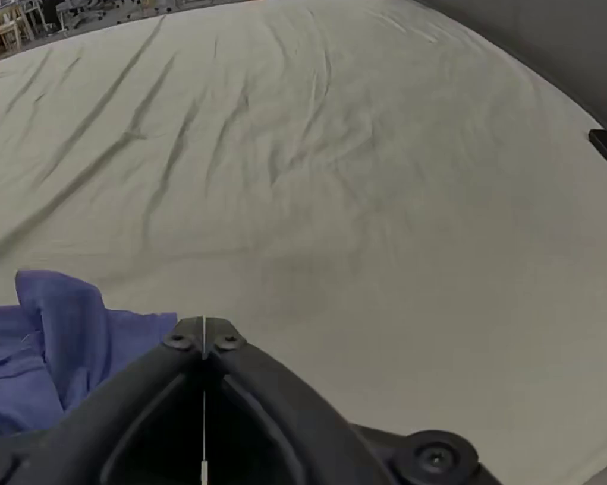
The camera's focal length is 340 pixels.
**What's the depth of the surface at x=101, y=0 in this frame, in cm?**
331.8 centimetres

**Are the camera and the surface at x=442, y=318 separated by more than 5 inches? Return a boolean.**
True

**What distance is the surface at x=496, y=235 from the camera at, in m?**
0.325 metres

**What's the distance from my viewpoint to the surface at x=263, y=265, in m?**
0.305 metres

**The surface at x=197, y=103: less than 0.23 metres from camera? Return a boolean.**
False

